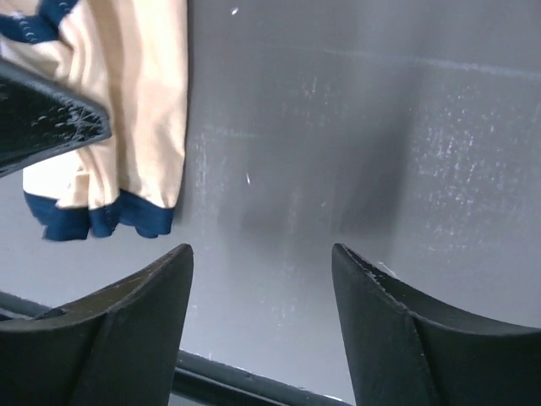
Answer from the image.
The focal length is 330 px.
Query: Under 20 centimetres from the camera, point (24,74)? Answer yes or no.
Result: Yes
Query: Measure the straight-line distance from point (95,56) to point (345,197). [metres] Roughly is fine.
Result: Around 0.12 metres, point to point.
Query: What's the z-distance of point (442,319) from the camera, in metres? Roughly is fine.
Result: It's about 0.07 metres away.
